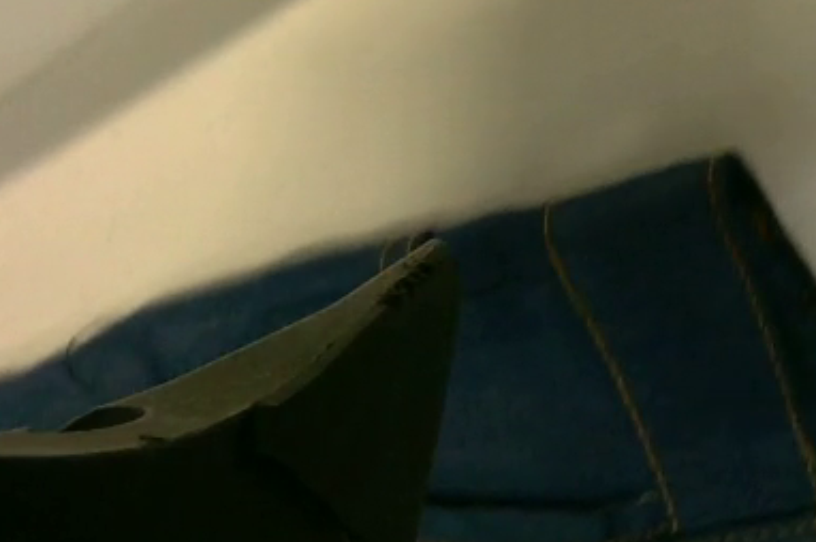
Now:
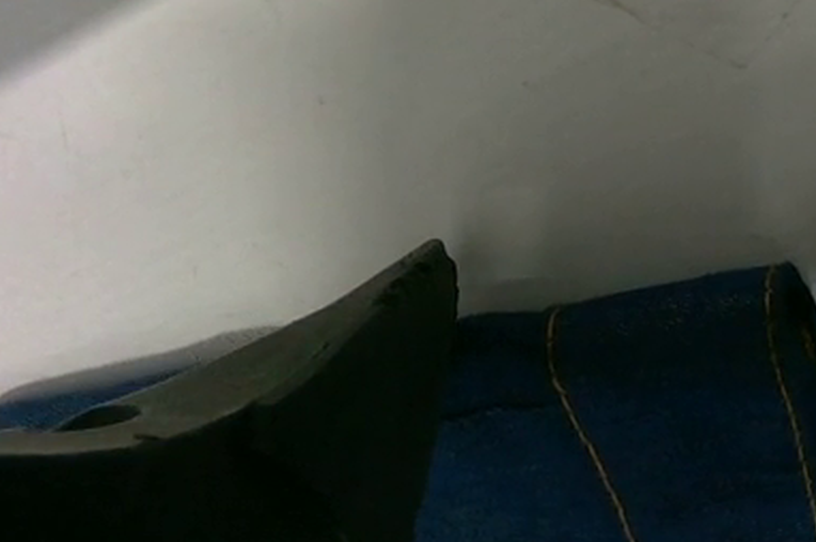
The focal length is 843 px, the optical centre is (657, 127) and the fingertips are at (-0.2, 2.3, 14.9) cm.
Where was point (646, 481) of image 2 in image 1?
[637, 349]
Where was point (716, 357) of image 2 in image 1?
[683, 236]
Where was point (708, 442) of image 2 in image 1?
[684, 312]
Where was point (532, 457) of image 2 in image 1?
[545, 329]
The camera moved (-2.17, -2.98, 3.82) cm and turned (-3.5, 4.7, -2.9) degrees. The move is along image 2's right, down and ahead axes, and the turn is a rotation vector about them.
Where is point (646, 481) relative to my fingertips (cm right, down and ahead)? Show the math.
Same point in image 1: (637, 349)
Lens distortion: small
With the camera's turn undone = (637, 349) rotated by (3.5, -4.7, 2.9) degrees = (558, 293)
Parallax in y = 293 - 481 = -188 px
Pixels from centre = 293 - 127 = 166 px
Depth = (focal length · move down - pixels from centre · move ahead) / parallax = (843 · (-2.98) - 166 · 3.82) / (-188) = (-2512.14 - 634.12) / (-188) = -3146.26 / (-188) = 16.7 cm
Right of the camera = (x - centre x) · depth / focal length = (646 - 657) · 16.7 / 843 = -0.2 cm
Down from the camera = (y - centre y) · depth / focal length = (481 - 127) · 16.7 / 843 = 7.0 cm
From the fingertips = (right, down, depth) - fingertips = (-0.2, 7.0, 16.7) - (-0.2, 2.3, 14.9) = (0.0, 4.7, 1.8) cm
Is that point where the fingertips would close? no
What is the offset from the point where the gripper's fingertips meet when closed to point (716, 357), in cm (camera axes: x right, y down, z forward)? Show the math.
Same point in image 1: (683, 236)
Lens distortion: small
With the camera's turn undone = (683, 236) rotated by (3.5, -4.7, 2.9) degrees = (610, 183)
Parallax in y = 183 - 357 = -174 px
Pixels from centre = 183 - 127 = 56 px
Depth = (focal length · move down - pixels from centre · move ahead) / parallax = (843 · (-2.98) - 56 · 3.82) / (-174) = (-2512.14 - 213.92) / (-174) = -2726.06 / (-174) = 15.7 cm
Right of the camera = (x - centre x) · depth / focal length = (716 - 657) · 15.7 / 843 = 1.1 cm
Down from the camera = (y - centre y) · depth / focal length = (357 - 127) · 15.7 / 843 = 4.3 cm
From the fingertips = (right, down, depth) - fingertips = (1.1, 4.3, 15.7) - (-0.2, 2.3, 14.9) = (1.3, 2.0, 0.8) cm
Is that point where the fingertips would close? no
